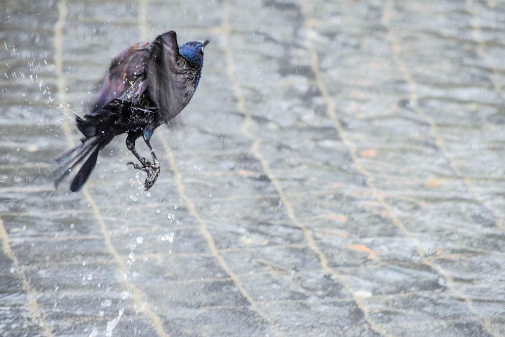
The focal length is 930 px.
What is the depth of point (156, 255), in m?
1.629
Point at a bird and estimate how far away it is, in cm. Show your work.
Pixel: (136, 103)
Edges: (57, 188), (192, 41)
Apparent size = √((192 - 57)² + (188 - 41)²) = 200 px
Actual size ≈ 26.0 cm
Depth = focal length × actual size / apparent size = 930 × 26.0 / 200 = 120.9 cm
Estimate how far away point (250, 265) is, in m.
1.620
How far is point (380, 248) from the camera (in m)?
1.668
